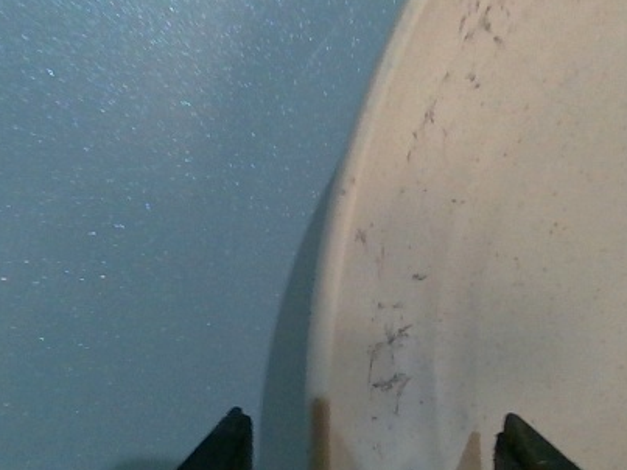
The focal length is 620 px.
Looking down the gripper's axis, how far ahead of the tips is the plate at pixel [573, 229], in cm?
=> 3.3 cm.
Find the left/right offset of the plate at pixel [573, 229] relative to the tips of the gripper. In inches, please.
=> Right 1.6 in.
